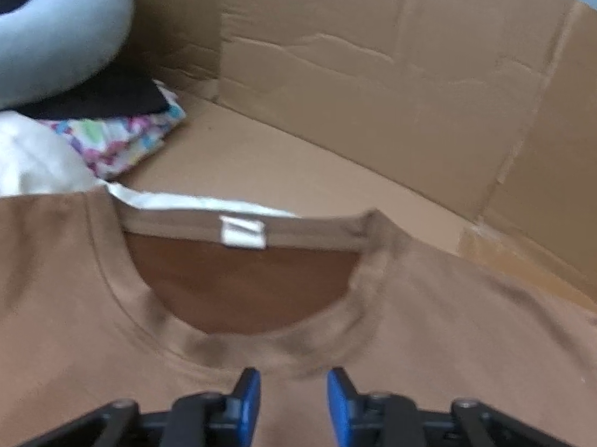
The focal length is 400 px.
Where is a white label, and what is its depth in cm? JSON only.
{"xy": [242, 232], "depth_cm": 24.6}
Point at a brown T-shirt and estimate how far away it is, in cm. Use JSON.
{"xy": [0, 312], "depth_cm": 18.8}
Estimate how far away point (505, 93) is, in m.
0.241
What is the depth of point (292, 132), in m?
0.379
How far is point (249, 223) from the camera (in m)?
0.249
